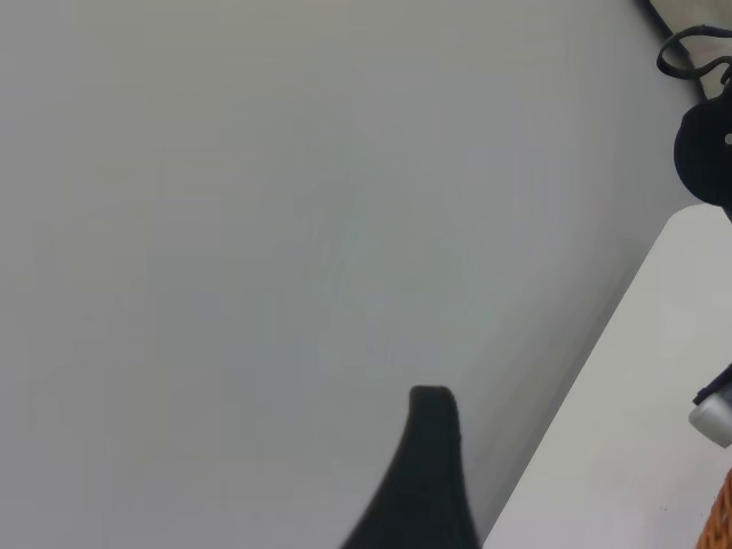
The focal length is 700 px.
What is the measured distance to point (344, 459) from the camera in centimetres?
66.0

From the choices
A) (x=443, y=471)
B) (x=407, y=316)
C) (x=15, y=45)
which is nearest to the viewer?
(x=443, y=471)

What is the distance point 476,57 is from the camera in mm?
749

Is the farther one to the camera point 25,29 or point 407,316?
point 407,316

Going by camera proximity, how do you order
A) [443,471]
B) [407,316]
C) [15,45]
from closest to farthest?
[443,471] → [15,45] → [407,316]

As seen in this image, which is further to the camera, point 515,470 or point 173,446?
point 515,470

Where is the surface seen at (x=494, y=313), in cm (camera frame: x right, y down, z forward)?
(13.4, 3.4, 77.8)

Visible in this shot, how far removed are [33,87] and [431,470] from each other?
0.50m

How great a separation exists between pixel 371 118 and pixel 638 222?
0.45m

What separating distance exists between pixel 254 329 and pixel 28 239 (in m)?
0.19

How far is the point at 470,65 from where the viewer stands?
744 millimetres

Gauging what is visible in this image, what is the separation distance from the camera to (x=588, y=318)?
875 millimetres

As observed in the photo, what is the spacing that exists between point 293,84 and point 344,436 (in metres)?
0.33

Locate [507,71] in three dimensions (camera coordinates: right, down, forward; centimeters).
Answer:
(14.7, -23.4, 77.8)

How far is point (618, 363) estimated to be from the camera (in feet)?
2.72

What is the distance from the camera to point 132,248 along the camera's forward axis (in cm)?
54.1

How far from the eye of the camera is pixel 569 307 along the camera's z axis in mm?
853

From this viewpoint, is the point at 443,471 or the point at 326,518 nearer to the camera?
the point at 443,471

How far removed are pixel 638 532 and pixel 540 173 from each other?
397mm

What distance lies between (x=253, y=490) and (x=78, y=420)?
0.531 ft

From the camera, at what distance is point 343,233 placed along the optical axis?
25.76 inches

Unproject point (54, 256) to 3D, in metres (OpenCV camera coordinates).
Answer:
(-0.230, -0.019, 0.509)

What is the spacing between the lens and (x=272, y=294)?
613 millimetres
